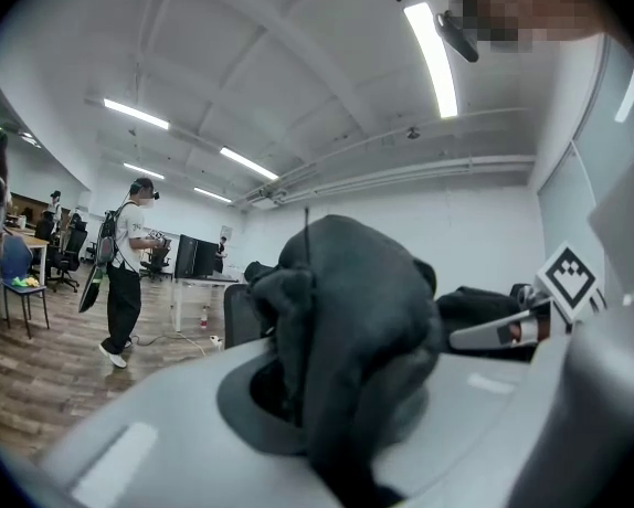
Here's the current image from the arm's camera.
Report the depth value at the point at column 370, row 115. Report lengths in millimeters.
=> roughly 2228 mm
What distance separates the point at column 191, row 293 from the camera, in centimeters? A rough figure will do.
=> roughly 346 cm
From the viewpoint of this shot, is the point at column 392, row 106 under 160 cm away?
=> no
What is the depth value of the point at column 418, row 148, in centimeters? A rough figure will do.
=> roughly 243 cm
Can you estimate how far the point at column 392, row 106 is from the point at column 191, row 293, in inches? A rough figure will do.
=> roughly 224 in
